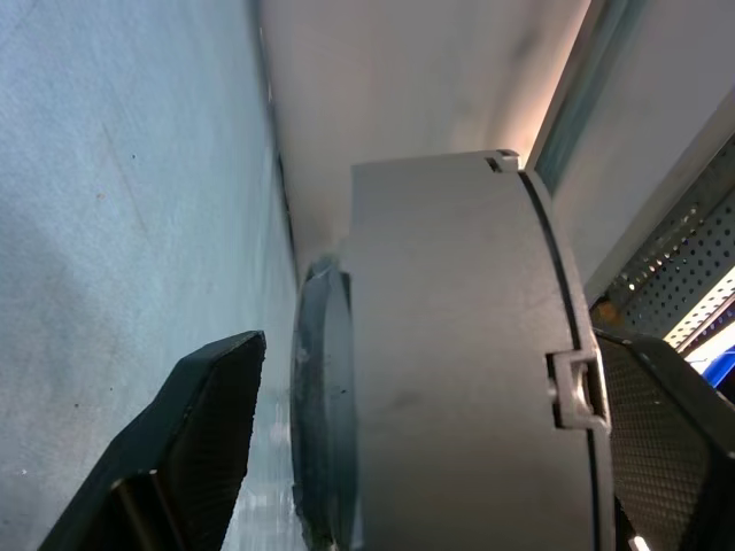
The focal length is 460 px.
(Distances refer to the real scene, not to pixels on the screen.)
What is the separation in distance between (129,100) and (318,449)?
206mm

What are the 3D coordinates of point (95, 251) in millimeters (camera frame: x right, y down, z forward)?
(-107, -11, 176)

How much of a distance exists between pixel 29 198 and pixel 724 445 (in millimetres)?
178

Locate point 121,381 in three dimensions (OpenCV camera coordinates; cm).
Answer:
(-10.4, 4.4, 19.0)

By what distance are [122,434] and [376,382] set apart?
0.039m

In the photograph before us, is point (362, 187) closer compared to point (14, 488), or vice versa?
point (362, 187)

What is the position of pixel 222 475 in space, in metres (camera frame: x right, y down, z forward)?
(-0.025, 0.034, 0.078)

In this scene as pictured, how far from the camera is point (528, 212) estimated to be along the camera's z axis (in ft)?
0.254

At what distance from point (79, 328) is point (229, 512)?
0.375 ft

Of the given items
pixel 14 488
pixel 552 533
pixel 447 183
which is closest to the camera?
pixel 552 533

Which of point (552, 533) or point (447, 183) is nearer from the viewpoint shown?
point (552, 533)

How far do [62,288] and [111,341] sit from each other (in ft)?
0.132

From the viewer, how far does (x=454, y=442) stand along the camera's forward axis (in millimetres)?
67

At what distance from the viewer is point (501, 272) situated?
0.073 m

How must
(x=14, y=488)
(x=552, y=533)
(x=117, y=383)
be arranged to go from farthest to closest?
(x=117, y=383)
(x=14, y=488)
(x=552, y=533)

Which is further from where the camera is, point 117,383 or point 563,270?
point 117,383

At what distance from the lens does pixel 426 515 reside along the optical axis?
2.56 inches

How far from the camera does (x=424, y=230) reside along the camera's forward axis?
0.258 ft

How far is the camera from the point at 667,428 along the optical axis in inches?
2.78

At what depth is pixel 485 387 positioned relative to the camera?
2.67 inches

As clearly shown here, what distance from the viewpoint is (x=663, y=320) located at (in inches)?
32.84

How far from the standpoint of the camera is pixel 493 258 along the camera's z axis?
0.244ft
